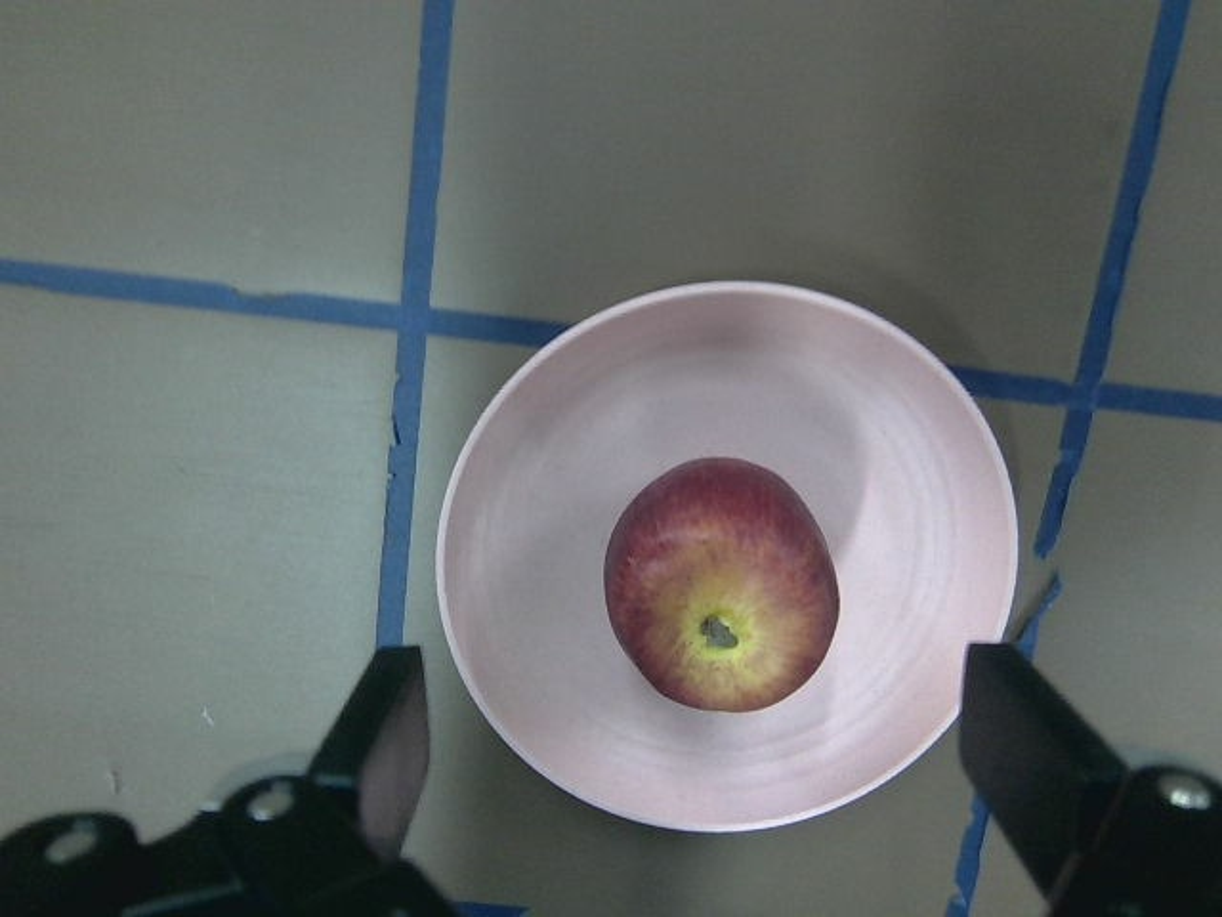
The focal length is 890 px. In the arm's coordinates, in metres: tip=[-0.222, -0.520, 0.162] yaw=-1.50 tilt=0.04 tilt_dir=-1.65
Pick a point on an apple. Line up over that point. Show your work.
Apple: pixel (718, 574)
Going straight down, the gripper lands at: (659, 507)
Error right in the picture ≈ 0.016 m
Error up in the picture ≈ -0.016 m
Picture right, in the arm's axes = (cos(yaw), sin(yaw)) = (cos(-1.50), sin(-1.50)) = (0.071, -0.997)
Picture up, in the arm's axes = (-sin(yaw), cos(yaw)) = (0.997, 0.071)
Move = error right × picture right + error up × picture up = 0.016 × (0.071, -0.997) + (-0.016) × (0.997, 0.071) = (-0.015, -0.017) m
New position = tip + move = (-0.222, -0.520) + (-0.015, -0.017) = (-0.237, -0.537) m
Distance to move = √((-0.015)² + (-0.017)²) = 0.023 m
Lined up already (within 0.02 m)? 0.023 ≥ 0.02, so no
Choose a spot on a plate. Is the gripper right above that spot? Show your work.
Plate: pixel (778, 377)
Going straight down, the gripper lands at: (659, 507)
Error right in the picture ≈ 0.043 m
Error up in the picture ≈ 0.032 m
Picture right, in the arm's axes = (cos(yaw), sin(yaw)) = (cos(-1.50), sin(-1.50)) = (0.071, -0.997)
Picture up, in the arm's axes = (-sin(yaw), cos(yaw)) = (0.997, 0.071)
Move = error right × picture right + error up × picture up = 0.043 × (0.071, -0.997) + 0.032 × (0.997, 0.071) = (0.035, -0.041) m
New position = tip + move = (-0.222, -0.520) + (0.035, -0.041) = (-0.187, -0.561) m
Distance to move = √(0.035² + (-0.041)²) = 0.054 m
Lined up (within 0.02 m)? 0.054 ≥ 0.02, so no
